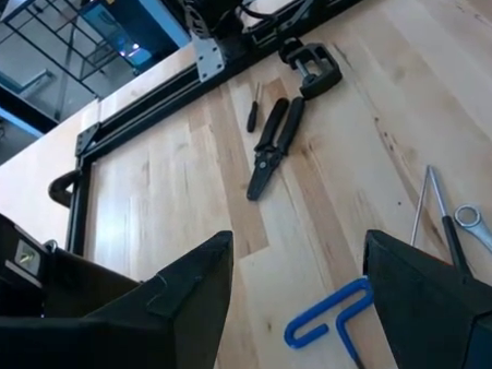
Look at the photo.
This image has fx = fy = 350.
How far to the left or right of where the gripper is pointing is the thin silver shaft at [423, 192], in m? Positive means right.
+0.15

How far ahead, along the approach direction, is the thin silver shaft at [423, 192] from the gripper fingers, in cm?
24

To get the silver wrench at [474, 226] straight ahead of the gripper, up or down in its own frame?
down

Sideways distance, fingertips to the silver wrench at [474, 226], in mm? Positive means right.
+176

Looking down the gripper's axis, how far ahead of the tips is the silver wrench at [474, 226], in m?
0.20

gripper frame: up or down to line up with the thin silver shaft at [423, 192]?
down

